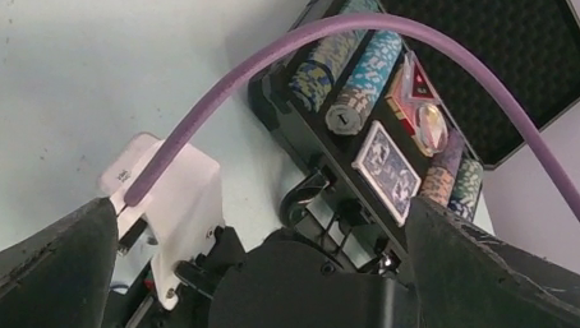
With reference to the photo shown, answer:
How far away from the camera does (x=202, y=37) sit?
19.65 inches

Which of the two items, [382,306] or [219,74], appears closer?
[382,306]

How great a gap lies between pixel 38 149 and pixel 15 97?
3.9 centimetres

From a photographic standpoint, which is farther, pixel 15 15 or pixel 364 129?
pixel 364 129

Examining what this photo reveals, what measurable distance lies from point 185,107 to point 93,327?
358 millimetres

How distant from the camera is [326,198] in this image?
0.546 meters

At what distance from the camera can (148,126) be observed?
0.440 metres

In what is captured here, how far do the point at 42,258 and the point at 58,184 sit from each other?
0.303m

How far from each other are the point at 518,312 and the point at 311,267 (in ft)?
0.387

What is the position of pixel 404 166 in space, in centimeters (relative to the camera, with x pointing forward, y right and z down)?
(59.1, 12.1, 0.2)

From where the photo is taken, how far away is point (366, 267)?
1.867 ft

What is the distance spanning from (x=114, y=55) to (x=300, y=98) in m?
0.168

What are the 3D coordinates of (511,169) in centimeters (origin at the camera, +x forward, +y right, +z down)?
(86.3, 34.1, 0.7)

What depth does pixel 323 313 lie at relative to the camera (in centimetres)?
19.0

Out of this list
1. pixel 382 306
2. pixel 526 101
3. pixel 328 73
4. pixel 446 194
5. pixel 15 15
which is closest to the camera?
pixel 382 306

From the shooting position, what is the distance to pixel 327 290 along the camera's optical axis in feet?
0.633

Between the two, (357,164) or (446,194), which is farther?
(446,194)

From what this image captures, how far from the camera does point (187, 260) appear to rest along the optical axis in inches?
10.94

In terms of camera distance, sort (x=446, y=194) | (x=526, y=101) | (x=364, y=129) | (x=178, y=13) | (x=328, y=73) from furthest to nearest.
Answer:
(x=526, y=101) > (x=446, y=194) > (x=364, y=129) > (x=328, y=73) > (x=178, y=13)

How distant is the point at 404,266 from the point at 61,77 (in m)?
0.379

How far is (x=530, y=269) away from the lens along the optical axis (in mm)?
93

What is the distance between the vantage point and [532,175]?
846 mm

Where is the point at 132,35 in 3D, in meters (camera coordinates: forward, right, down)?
(0.444, -0.131, -0.107)
